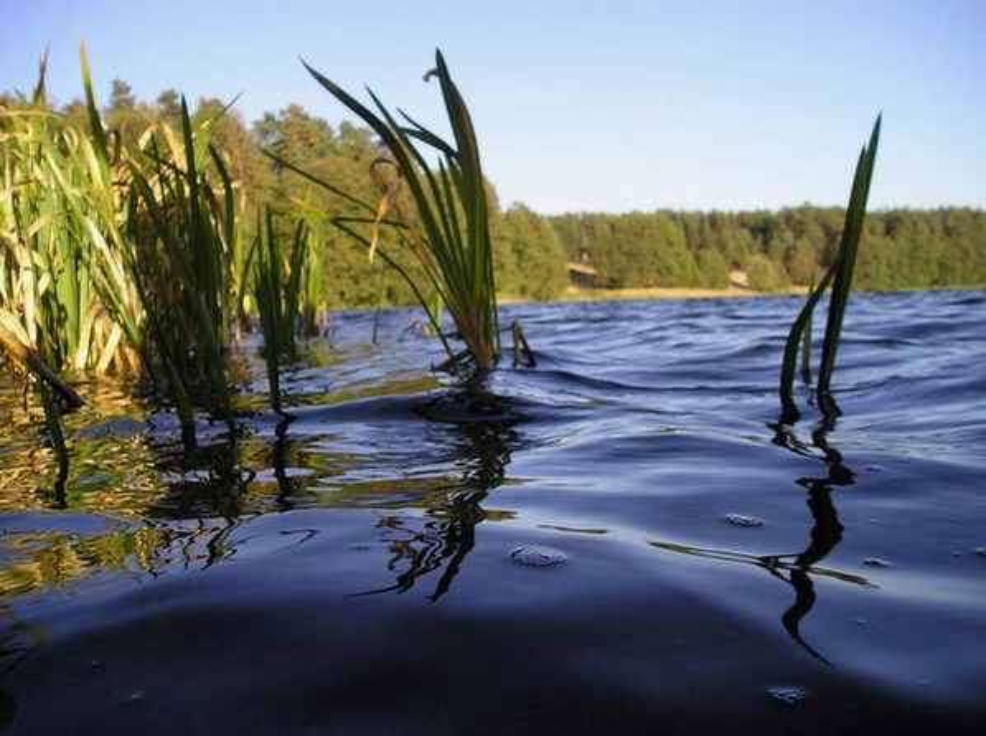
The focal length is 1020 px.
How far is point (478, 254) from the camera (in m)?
1.73
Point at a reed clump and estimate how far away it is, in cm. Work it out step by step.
Pixel: (431, 217)
Endpoints: (371, 94), (483, 372)
Size in the image = sqrt((483 - 371)^2 + (372 - 94)^2) = 300 px
Actual size: about 50.0 cm
Distance from the camera = focal length * actual size / size in the image = 1020 * 50.0 / 300 = 170.0 cm
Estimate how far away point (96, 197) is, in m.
1.74
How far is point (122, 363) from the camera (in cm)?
210.5
